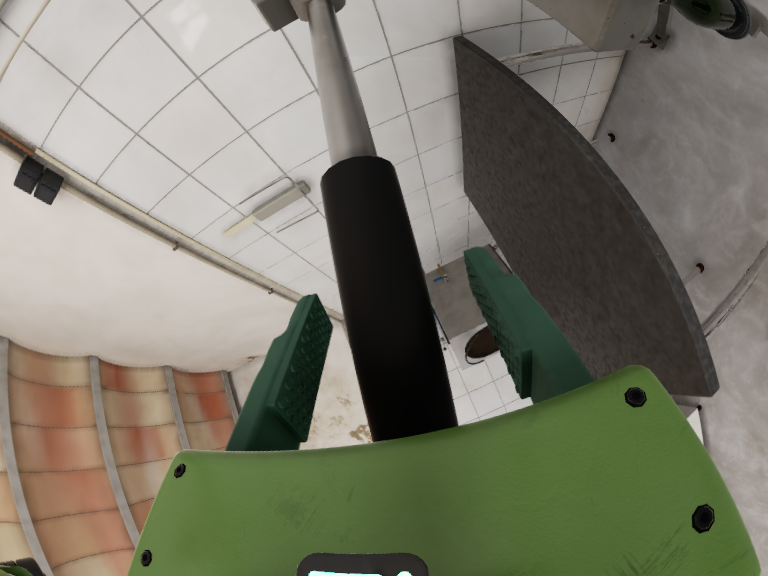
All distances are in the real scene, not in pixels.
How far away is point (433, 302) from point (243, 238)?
0.951m

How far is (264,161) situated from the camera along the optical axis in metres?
0.745

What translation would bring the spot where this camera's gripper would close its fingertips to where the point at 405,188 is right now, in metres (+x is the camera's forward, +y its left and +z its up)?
(0.979, -0.080, 0.394)

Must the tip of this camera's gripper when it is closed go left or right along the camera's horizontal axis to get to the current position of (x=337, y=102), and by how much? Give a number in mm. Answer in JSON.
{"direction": "left", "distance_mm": 27}

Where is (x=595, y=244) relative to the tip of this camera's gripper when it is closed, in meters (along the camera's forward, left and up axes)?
(0.328, -0.413, 0.085)

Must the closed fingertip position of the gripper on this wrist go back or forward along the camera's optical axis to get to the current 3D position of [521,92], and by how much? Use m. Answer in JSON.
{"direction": "forward", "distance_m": 0.303}

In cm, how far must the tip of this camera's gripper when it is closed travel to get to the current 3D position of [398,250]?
4.5

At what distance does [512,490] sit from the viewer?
0.031 metres

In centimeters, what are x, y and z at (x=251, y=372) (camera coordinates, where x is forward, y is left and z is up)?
(243.8, 121.1, -77.3)

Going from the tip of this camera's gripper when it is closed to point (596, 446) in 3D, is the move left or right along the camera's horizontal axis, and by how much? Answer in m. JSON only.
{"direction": "right", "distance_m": 0.026}

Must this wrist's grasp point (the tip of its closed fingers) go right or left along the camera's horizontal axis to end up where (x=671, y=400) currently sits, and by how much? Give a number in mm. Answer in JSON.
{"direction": "right", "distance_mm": 43}

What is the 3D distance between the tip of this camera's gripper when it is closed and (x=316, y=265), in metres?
1.310

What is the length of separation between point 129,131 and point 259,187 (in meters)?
0.444

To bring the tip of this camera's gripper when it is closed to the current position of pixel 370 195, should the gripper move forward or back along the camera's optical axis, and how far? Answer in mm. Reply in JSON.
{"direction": "back", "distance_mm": 41}

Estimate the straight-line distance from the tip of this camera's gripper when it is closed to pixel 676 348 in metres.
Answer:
0.516

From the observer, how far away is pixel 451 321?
1.382 m

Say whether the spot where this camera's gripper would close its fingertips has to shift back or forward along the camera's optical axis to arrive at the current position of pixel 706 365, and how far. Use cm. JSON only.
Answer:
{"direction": "forward", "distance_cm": 9.7}

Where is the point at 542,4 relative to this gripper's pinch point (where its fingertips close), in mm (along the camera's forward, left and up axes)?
(23, -158, 290)

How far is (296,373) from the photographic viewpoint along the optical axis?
0.329 feet

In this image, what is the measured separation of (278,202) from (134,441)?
6.169 ft
